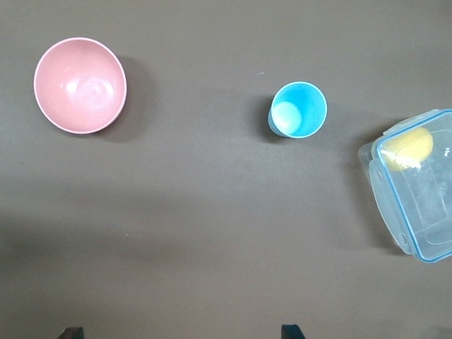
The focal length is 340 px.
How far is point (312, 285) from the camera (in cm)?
56.3
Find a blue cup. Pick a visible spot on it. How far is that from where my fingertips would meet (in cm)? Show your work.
Where the fingertips would meet: pixel (184, 329), depth ≈ 16.4 cm
Blue cup: pixel (297, 116), depth ≈ 52.5 cm
Ahead = object depth - fingertip depth = 52.5 - 16.4 = 36.1 cm
Right of the fingertips ≈ 15.4 cm
Down from the fingertips ≈ -20.5 cm
Distance = √(ahead² + right² + down²) = √(36.1² + 15.4² + (-20.5)²) = 44.3 cm
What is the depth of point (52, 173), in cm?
54.2
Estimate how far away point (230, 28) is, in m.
0.52
